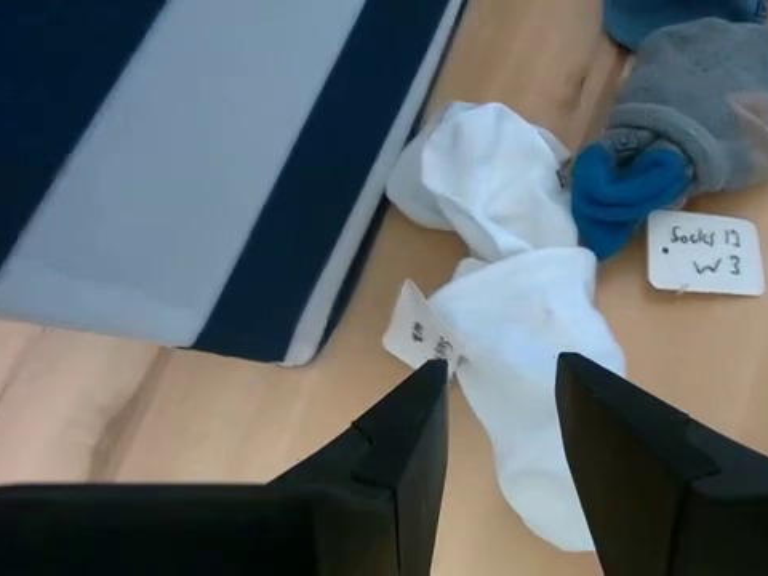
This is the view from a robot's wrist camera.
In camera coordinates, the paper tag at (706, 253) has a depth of 23 cm.
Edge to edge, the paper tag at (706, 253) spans 5 cm.
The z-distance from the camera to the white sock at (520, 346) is 20 cm.
